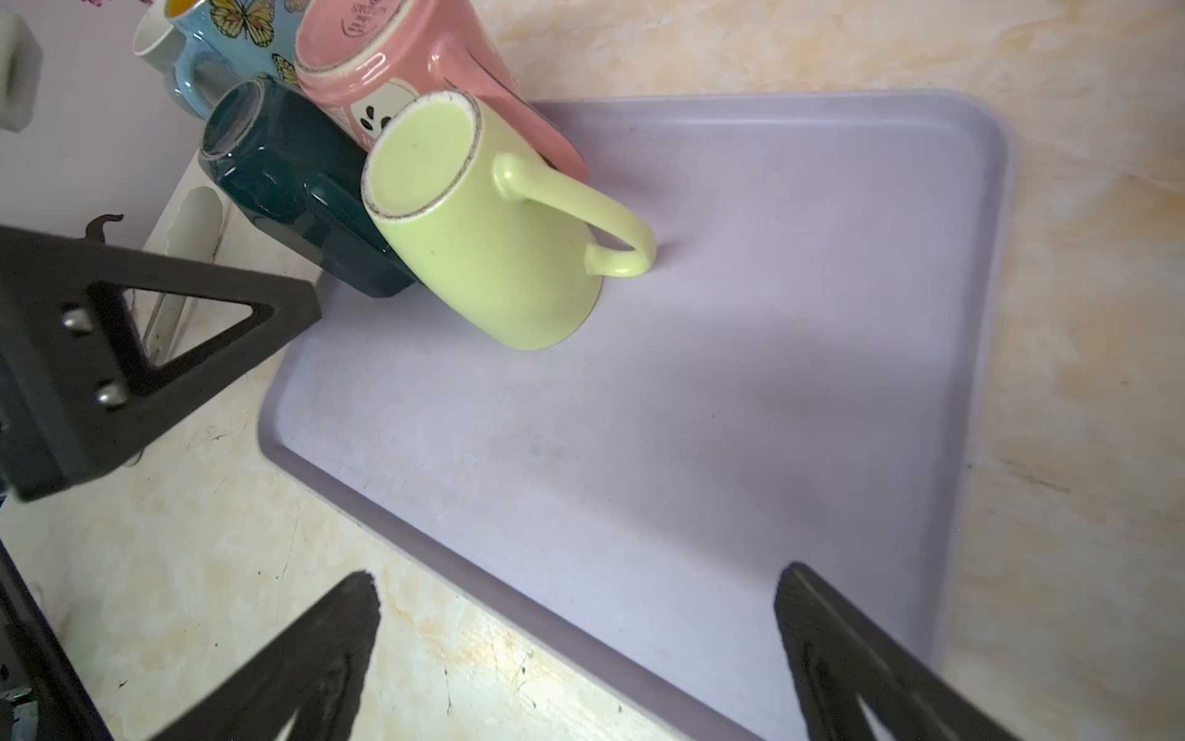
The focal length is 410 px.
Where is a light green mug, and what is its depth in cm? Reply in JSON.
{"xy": [471, 207], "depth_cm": 15.3}
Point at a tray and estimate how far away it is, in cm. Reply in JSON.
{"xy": [611, 477], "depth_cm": 20.1}
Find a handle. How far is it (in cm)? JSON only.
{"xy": [524, 181], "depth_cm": 15.3}
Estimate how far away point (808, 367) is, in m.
0.18
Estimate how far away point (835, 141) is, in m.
0.21
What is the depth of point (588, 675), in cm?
17.4
